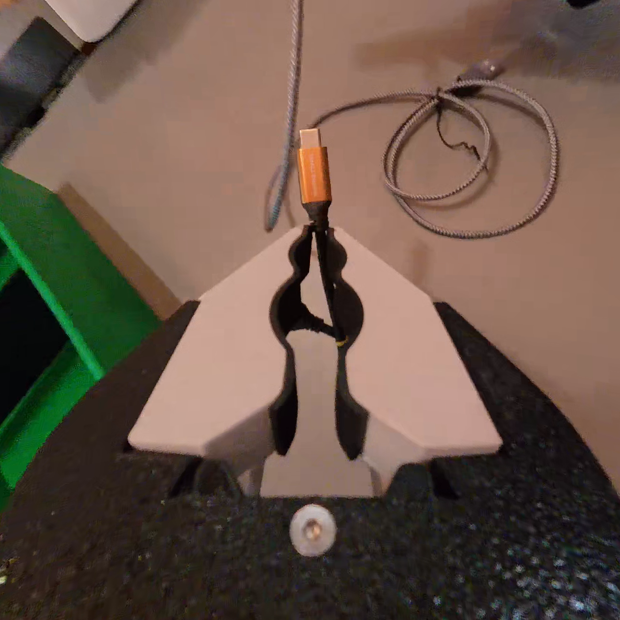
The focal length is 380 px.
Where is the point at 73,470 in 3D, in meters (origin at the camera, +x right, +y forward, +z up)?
(-0.037, 0.064, -0.025)

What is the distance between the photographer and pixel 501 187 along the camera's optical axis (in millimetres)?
223

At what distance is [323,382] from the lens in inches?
9.88

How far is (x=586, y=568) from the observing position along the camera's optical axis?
0.053 m

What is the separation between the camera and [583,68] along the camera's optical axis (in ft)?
0.695

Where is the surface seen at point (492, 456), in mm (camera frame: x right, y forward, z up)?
(31, 66, -23)

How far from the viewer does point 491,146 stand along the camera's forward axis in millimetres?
227

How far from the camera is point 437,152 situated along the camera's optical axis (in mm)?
237

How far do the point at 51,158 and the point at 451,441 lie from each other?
43.1 centimetres

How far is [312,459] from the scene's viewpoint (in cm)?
25.0

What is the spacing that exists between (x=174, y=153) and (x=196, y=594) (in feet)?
1.062

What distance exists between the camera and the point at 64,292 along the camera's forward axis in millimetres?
208

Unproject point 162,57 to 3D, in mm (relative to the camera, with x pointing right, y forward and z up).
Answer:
(-133, 321, 233)

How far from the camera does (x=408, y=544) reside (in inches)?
2.06
